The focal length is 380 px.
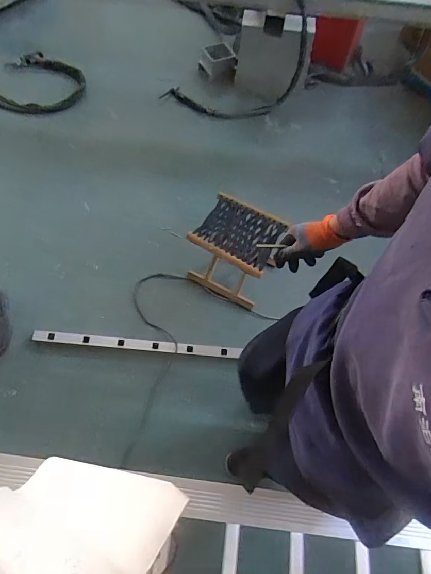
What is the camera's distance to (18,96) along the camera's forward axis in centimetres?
228.7

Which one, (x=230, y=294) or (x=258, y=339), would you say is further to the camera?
(x=230, y=294)

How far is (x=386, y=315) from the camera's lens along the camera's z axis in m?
0.334

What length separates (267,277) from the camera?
152.3cm

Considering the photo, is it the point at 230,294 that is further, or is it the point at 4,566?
the point at 230,294

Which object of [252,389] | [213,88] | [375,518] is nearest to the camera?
[375,518]

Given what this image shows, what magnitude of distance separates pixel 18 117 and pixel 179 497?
2039 millimetres

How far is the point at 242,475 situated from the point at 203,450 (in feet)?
0.490

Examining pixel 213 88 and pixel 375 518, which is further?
pixel 213 88

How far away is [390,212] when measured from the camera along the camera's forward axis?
1.831ft

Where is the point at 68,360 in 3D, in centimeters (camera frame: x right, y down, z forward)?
(-53.0, 26.5, 135.9)

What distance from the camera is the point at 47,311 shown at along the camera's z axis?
1377 millimetres

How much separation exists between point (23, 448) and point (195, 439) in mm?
560

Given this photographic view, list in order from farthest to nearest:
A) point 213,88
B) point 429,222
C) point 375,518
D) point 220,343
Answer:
point 213,88
point 220,343
point 375,518
point 429,222

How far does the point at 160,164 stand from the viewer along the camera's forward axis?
209.5cm

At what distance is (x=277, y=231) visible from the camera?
141.3 centimetres

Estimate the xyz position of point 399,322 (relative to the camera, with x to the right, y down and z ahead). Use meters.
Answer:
(0.153, 0.029, 0.314)

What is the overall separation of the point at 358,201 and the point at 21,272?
4.096 ft

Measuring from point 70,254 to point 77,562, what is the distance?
128.5cm

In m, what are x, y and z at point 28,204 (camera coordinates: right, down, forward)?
(-0.846, -0.374, 1.700)

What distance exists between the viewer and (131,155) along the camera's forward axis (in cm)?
205.9

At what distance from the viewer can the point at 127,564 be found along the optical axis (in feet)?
1.319

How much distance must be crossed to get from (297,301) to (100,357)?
0.782 m
